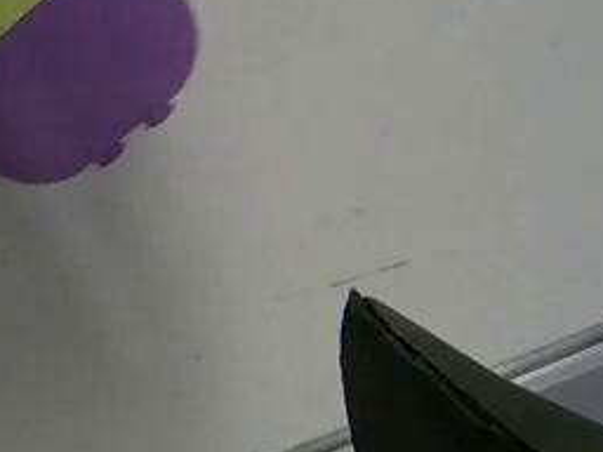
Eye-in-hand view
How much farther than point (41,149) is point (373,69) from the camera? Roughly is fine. Approx. 5 cm.
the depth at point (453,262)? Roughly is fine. Approx. 31 cm.
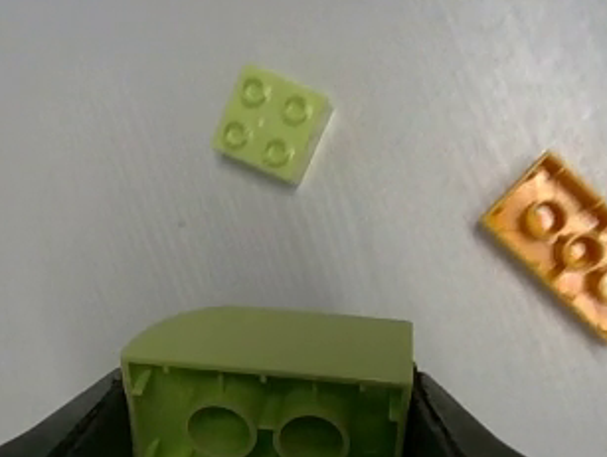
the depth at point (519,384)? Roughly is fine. Approx. 27 cm.
